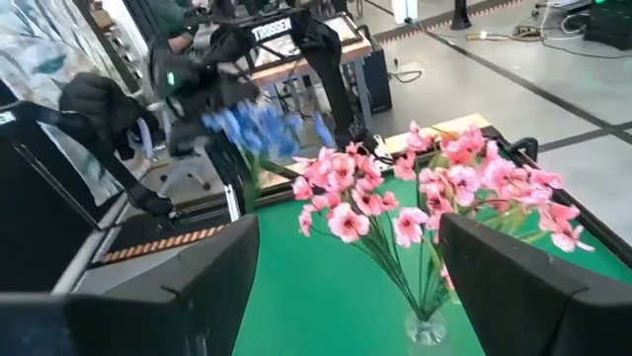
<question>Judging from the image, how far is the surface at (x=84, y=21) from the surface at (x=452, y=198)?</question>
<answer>about 11.1 feet</answer>
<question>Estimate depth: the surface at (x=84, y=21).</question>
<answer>about 8.7 feet</answer>
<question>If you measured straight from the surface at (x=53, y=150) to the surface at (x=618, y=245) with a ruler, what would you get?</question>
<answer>about 10.6 feet</answer>
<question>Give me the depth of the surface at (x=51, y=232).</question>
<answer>about 7.6 feet</answer>
